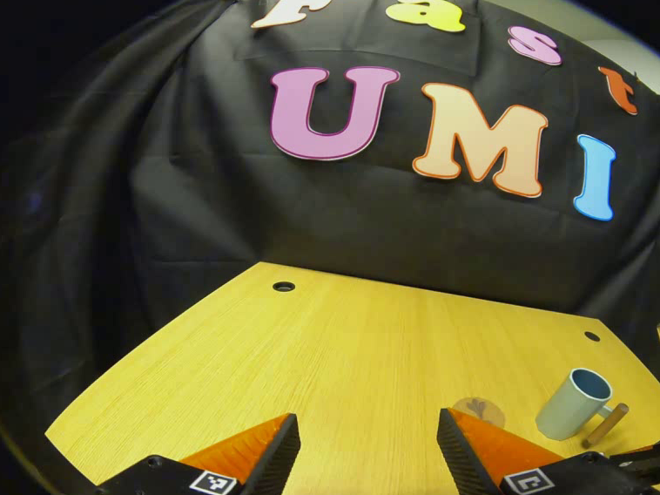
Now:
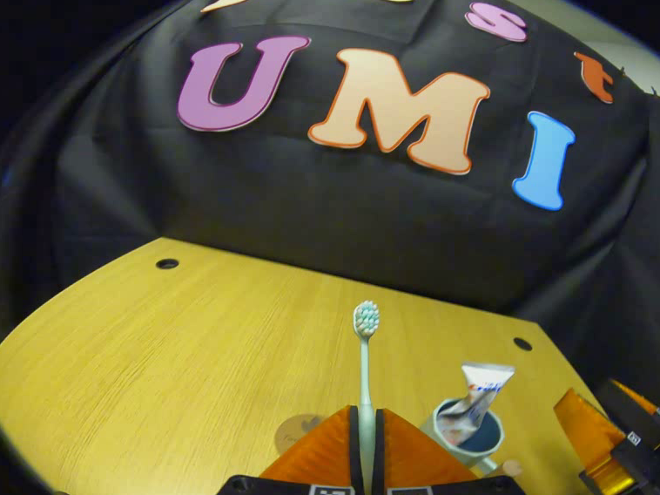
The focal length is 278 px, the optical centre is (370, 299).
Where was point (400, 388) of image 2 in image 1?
[520, 375]
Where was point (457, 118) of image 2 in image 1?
[527, 148]
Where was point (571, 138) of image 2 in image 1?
[613, 155]
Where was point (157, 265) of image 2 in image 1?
[273, 288]
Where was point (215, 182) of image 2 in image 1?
[321, 209]
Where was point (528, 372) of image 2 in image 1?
[603, 357]
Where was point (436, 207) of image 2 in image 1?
[518, 226]
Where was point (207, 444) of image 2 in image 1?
[404, 432]
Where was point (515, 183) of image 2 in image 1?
[576, 200]
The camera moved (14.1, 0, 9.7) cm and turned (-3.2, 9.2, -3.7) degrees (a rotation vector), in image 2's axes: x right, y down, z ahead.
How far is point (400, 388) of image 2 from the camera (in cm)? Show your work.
Match in image 1: (520, 375)
Lens distortion: too large to triangulate
Depth ≈ 37.7 cm
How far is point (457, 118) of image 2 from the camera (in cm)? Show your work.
Match in image 1: (527, 148)
Lens distortion: too large to triangulate
Depth ≈ 44.4 cm
